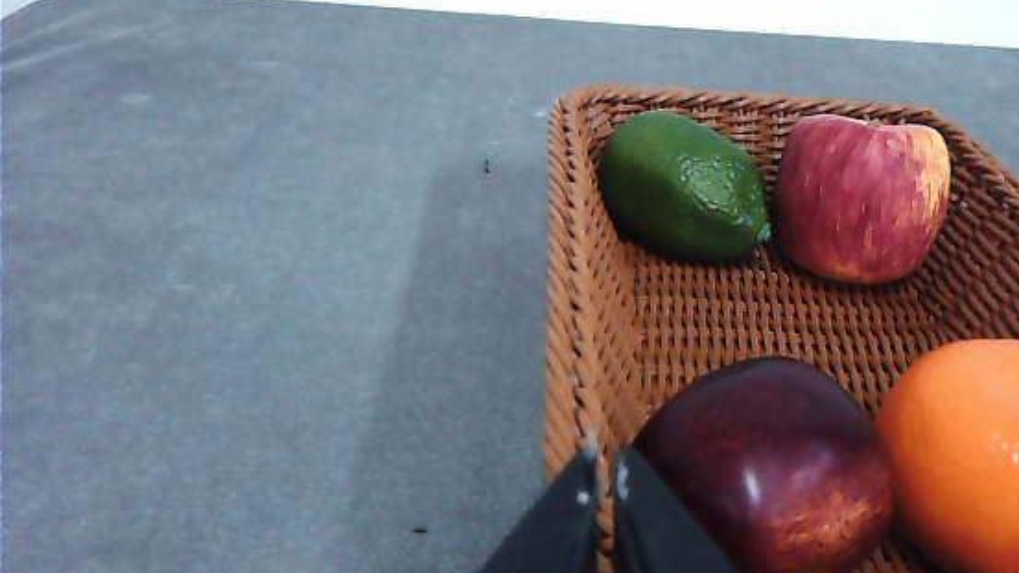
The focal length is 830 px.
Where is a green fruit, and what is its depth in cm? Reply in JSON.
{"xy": [682, 187], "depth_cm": 34.6}
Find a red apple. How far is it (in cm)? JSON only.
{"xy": [861, 192], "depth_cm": 33.0}
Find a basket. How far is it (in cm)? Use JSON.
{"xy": [640, 321], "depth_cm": 33.3}
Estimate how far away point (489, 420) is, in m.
0.30
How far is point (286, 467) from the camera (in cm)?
27.3
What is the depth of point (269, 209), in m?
0.41
